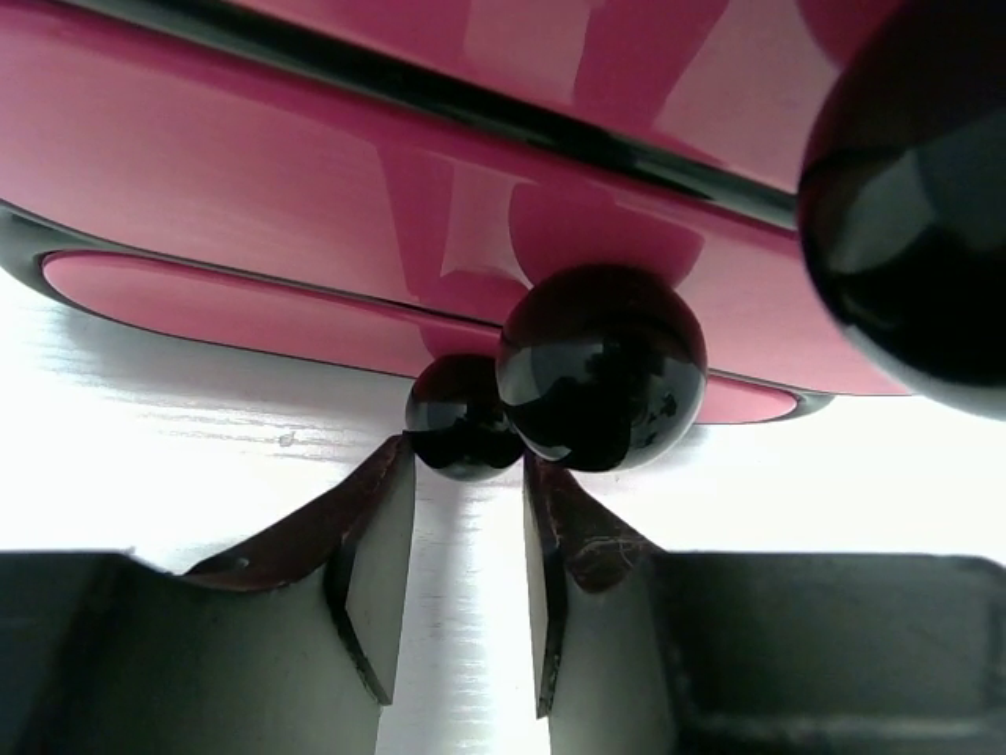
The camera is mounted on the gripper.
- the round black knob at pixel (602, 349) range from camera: 7.8 centimeters
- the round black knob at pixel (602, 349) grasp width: 2.9 centimeters
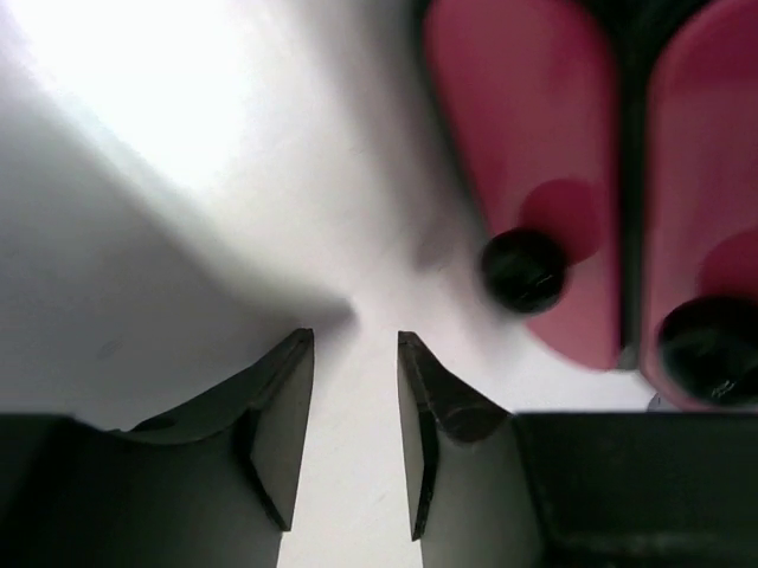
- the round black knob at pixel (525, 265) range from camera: 12.5 centimeters
